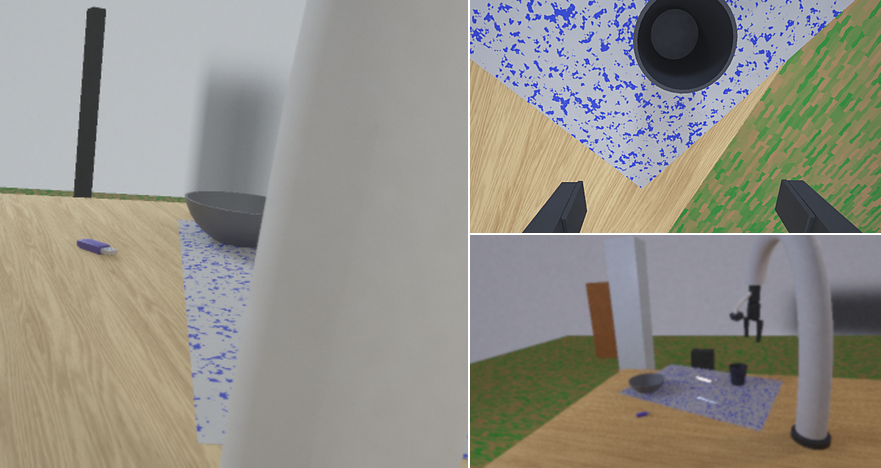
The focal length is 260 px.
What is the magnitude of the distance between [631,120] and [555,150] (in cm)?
9.7

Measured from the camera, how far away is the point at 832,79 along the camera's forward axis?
107.0cm

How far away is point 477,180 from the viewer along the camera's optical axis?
29.3cm

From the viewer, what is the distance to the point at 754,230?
1327 mm

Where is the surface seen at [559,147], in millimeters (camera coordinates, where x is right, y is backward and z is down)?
(-135, -290, 35)

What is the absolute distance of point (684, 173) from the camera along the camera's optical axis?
32.1cm

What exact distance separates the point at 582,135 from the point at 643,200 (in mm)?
117

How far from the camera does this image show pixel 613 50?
0.26m

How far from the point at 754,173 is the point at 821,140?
1.045 ft

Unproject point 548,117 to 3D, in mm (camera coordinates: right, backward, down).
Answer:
(-140, -275, 2)

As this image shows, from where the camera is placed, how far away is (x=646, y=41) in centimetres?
22.7

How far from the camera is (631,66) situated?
26.6cm

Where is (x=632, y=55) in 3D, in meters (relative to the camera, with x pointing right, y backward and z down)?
(-0.045, -0.262, -0.062)

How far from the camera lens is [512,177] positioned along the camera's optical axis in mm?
297

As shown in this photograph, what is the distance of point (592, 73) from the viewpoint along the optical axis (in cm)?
26.4
